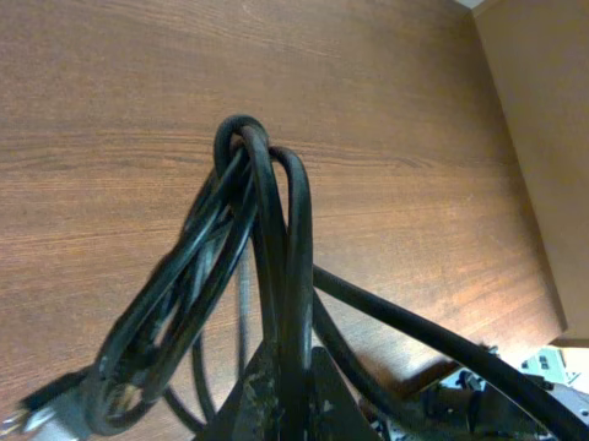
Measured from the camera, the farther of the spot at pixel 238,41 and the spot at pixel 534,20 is the spot at pixel 534,20.
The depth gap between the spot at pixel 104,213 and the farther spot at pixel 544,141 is 21 inches.
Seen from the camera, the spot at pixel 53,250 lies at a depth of 13 inches.
